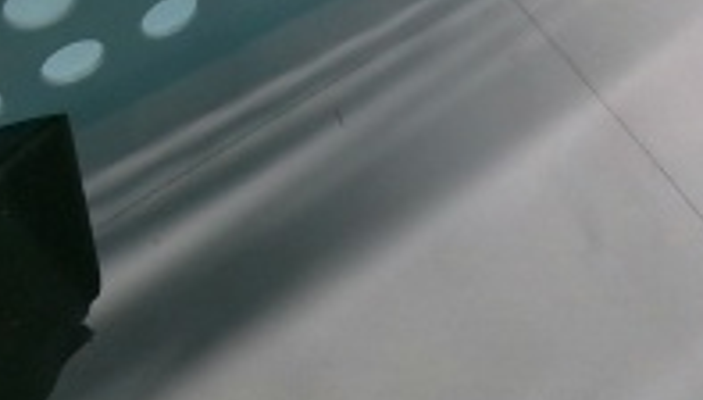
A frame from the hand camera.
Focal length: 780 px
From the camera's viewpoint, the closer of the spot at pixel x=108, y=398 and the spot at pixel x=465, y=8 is the spot at pixel x=108, y=398.
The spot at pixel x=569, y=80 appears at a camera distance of 14.1 cm.
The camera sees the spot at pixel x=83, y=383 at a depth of 11.8 cm.
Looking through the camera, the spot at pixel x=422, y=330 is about 12.4 cm away.
